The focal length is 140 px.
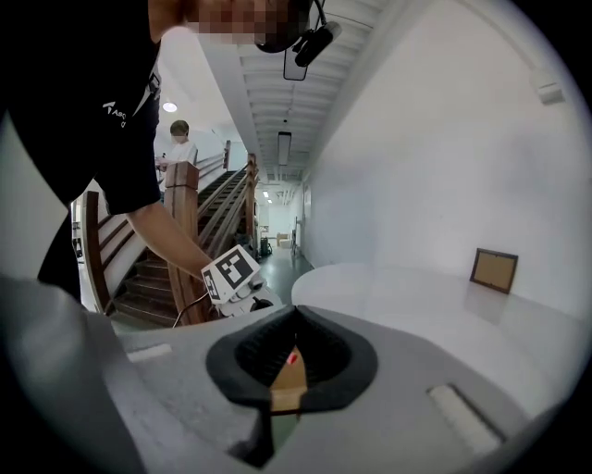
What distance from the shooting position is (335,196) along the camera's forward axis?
1.857 meters

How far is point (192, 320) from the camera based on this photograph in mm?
801

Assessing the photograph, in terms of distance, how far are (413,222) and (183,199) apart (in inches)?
55.30

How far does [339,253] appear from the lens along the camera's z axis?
5.583 ft

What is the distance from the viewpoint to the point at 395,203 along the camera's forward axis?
0.764m

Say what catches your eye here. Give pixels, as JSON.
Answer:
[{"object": "drawer", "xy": [289, 381]}]

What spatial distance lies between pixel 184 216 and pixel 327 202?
1933 mm

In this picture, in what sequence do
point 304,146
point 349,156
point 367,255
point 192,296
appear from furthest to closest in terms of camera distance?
point 304,146, point 349,156, point 367,255, point 192,296

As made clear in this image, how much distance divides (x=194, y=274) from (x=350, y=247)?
1.403 metres

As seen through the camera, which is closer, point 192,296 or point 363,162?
point 192,296

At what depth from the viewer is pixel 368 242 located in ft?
3.552

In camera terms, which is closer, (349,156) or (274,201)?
(349,156)

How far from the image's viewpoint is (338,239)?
1733mm

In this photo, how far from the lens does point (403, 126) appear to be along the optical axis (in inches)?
23.25

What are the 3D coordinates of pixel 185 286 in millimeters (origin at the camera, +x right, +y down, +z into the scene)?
(-771, 361, 781)

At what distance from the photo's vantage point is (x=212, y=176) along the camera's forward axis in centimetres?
463.5

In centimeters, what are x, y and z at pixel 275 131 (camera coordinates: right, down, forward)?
(-48.4, -237.5, 275.0)

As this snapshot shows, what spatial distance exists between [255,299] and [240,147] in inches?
239.15
